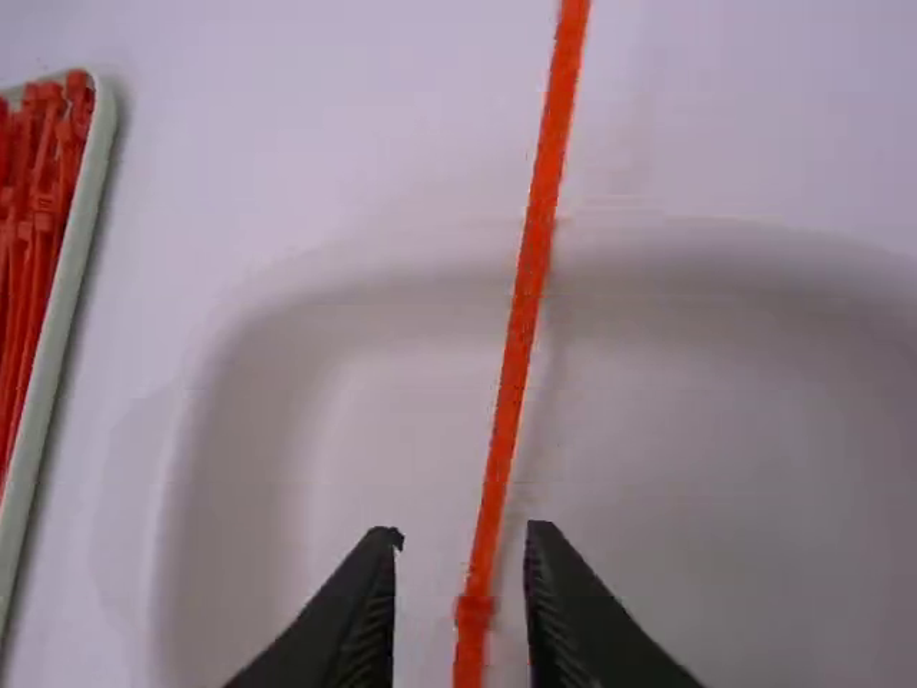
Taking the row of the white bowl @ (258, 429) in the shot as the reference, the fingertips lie below it.
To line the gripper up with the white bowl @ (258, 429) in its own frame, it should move 2.5in left and 1.0in down.
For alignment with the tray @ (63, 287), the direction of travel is left.
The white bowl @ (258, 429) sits 4.0in from the gripper's fingertips.
